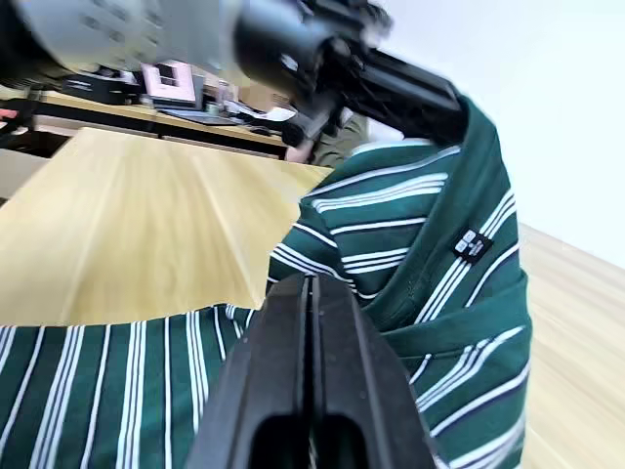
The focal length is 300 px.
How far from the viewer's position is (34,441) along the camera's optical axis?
0.142 m

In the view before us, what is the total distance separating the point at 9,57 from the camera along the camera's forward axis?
0.175 metres

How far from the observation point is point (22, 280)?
0.767ft

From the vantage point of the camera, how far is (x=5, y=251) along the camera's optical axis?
257 mm

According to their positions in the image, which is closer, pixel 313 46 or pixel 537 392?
pixel 313 46

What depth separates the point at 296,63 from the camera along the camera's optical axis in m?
0.168

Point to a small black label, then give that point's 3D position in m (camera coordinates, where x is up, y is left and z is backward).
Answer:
(472, 243), at (0.004, -0.076, -0.143)

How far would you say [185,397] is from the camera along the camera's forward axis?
18.0 cm

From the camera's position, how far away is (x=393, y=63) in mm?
168

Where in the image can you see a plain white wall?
(576, 106)

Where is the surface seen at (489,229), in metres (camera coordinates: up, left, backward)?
(0.011, -0.084, -0.142)

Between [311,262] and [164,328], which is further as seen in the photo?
[164,328]

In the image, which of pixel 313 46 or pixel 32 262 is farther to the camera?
pixel 32 262

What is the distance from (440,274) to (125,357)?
0.202 metres

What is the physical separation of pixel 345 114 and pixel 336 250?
0.099 metres

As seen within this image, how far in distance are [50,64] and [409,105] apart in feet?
0.738

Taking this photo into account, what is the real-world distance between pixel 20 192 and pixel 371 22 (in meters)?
0.436

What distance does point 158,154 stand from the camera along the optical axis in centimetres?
64.0

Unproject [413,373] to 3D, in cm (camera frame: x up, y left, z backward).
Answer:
(-5.4, -4.5, -13.3)
